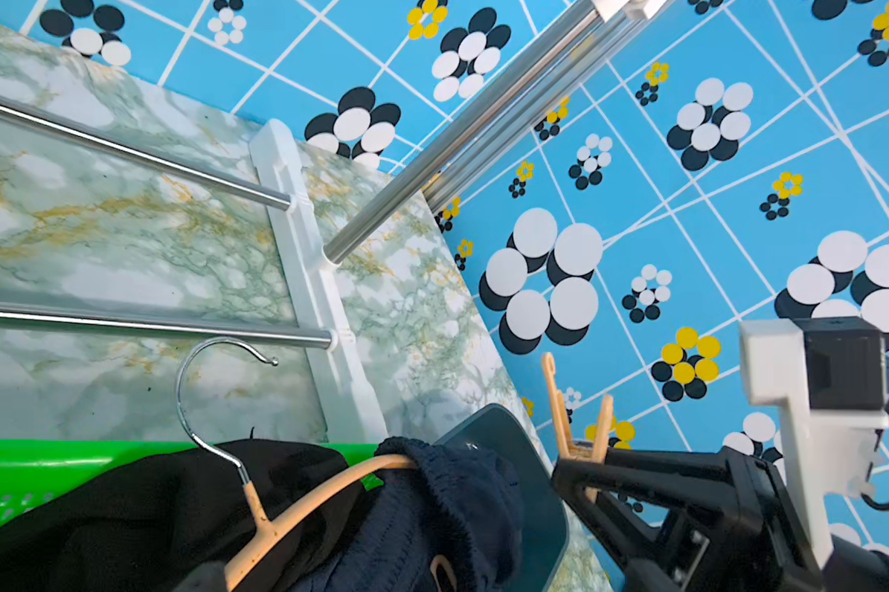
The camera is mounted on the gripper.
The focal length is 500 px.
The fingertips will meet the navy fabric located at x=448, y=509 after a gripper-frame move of 0.020 meters to the right, 0.141 meters down and 0.147 meters forward.
